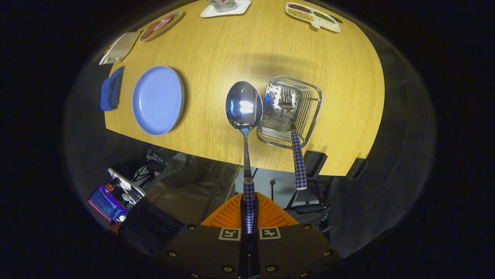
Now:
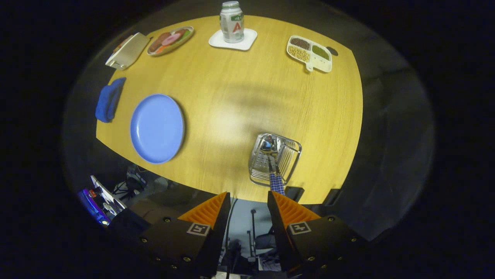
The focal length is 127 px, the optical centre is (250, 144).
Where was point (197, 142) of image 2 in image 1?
[199, 104]
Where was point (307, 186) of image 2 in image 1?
[330, 152]
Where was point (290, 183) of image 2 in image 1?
[310, 145]
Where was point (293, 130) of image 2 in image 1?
[309, 81]
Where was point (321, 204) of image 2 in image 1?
[345, 176]
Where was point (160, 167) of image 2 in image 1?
[166, 139]
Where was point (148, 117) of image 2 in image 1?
[149, 91]
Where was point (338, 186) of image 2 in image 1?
[364, 156]
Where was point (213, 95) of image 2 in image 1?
[212, 54]
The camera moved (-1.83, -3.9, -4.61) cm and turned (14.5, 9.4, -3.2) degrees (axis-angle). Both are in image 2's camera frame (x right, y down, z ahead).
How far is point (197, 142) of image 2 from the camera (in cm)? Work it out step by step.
In image 1: (199, 104)
Lens distortion: too large to triangulate
Depth by eye ≈ 30.3 cm
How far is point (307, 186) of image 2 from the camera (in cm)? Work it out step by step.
In image 1: (330, 152)
Lens distortion: too large to triangulate
Depth by eye ≈ 33.9 cm
